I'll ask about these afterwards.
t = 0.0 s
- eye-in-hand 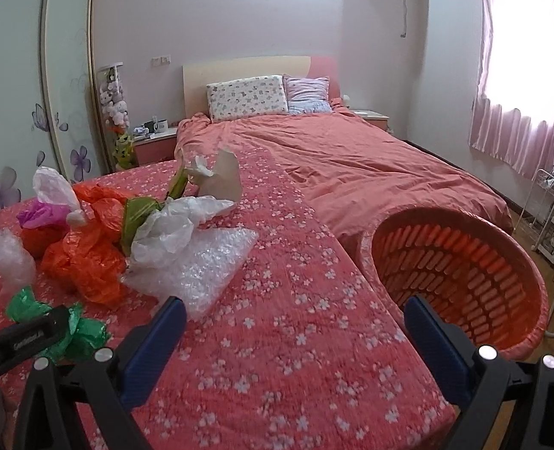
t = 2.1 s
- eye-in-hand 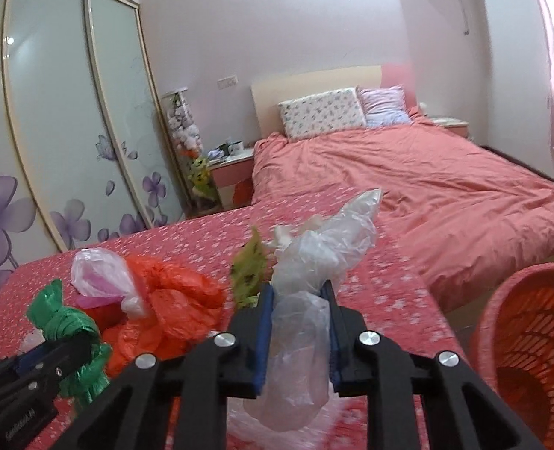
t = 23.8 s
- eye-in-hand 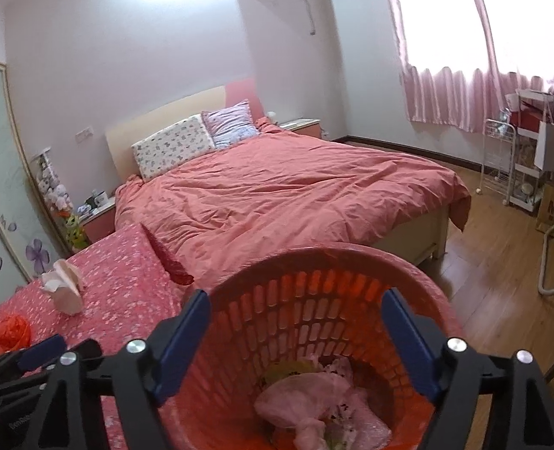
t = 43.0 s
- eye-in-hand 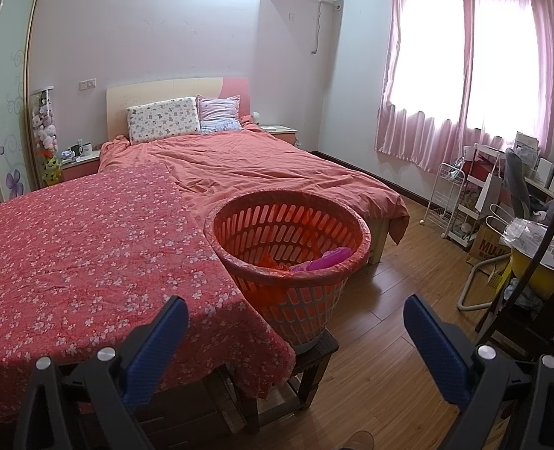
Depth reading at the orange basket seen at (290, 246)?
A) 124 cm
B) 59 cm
B)
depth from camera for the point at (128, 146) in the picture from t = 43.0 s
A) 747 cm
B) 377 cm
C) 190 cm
C)
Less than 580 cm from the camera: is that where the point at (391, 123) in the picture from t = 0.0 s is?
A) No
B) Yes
B)
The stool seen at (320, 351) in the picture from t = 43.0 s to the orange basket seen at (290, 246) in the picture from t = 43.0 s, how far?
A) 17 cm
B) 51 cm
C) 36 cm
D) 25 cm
D)
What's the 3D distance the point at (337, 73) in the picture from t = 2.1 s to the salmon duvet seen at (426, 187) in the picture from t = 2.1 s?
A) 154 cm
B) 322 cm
A)
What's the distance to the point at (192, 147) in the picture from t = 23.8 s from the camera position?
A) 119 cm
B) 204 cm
B)
